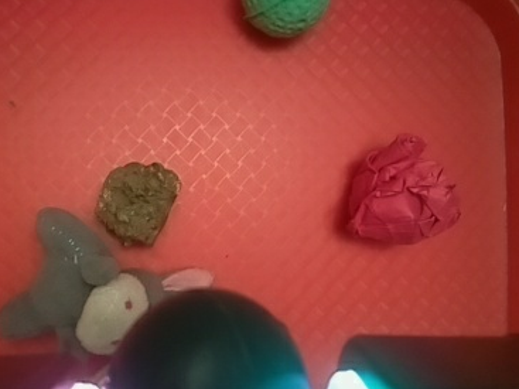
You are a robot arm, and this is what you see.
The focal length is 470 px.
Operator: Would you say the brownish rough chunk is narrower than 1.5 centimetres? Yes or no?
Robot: no
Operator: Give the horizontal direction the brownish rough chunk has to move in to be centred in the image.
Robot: right
